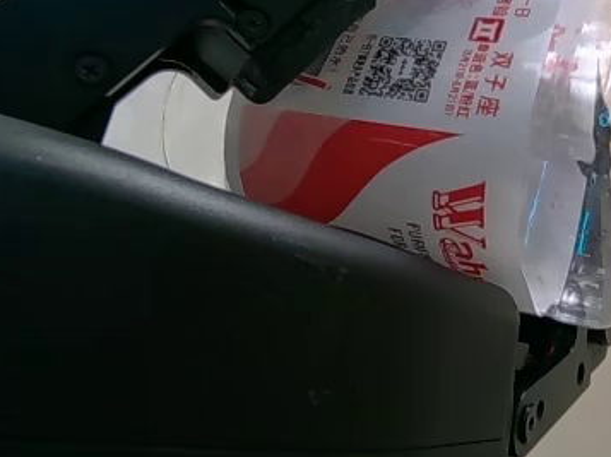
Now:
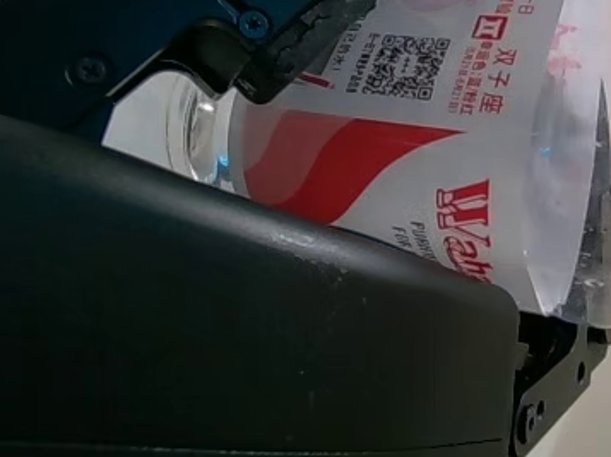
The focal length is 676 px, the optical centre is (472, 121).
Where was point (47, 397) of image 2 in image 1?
on the gripper
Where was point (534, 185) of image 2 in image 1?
moved
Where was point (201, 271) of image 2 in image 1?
on the gripper
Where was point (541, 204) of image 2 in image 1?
moved
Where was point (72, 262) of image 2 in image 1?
on the gripper
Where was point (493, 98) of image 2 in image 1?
moved
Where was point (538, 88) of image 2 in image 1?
moved
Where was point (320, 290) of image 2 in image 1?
on the gripper
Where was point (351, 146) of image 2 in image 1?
moved
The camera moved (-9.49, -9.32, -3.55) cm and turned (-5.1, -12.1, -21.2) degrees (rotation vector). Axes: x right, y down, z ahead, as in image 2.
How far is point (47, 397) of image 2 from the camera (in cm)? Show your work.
In image 1: it moves with the camera, so can't triangulate
Estimated depth ~ 4.9 cm
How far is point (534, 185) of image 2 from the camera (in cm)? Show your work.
In image 1: it moved, so can't triangulate
Estimated depth ~ 8.9 cm
